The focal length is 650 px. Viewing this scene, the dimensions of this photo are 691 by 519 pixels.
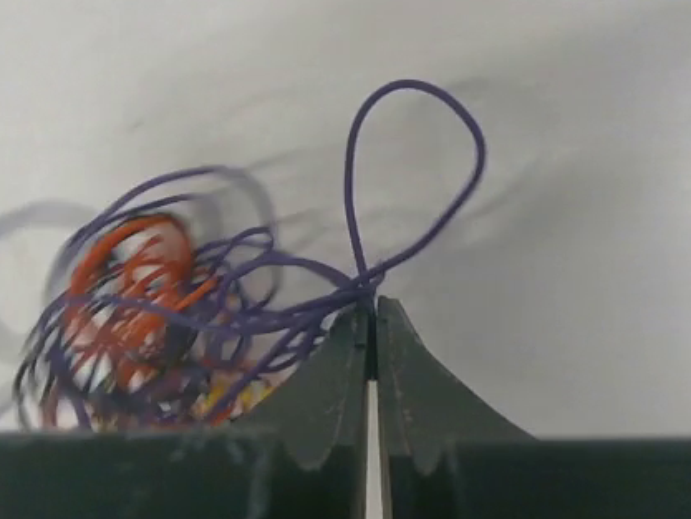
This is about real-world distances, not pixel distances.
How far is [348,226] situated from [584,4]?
0.286ft

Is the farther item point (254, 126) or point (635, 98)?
point (254, 126)

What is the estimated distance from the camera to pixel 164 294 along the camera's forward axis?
0.212 m

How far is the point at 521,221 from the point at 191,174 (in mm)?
105

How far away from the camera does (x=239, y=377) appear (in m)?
0.206

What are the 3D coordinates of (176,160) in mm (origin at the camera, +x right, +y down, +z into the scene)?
(-55, -32, 211)

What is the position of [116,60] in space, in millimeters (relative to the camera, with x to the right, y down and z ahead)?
(-76, -66, 215)

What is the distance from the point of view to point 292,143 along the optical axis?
194 mm

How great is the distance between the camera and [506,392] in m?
0.180

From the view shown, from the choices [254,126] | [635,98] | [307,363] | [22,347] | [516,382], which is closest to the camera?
[307,363]

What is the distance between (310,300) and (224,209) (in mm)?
40

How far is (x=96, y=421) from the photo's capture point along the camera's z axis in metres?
0.221

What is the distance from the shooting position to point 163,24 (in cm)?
20.6

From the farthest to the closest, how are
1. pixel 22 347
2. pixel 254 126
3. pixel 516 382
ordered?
pixel 22 347 → pixel 254 126 → pixel 516 382

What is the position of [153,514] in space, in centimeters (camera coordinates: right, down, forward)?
(-0.9, 1.2, 3.2)

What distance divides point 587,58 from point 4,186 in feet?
0.672

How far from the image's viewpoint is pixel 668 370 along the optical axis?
0.533 ft

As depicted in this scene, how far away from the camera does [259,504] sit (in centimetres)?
3.4

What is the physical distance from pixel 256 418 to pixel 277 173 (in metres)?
0.123

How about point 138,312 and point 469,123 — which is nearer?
point 469,123

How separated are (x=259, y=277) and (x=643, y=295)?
0.368 ft

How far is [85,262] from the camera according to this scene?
0.740 feet

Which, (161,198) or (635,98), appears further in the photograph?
(161,198)
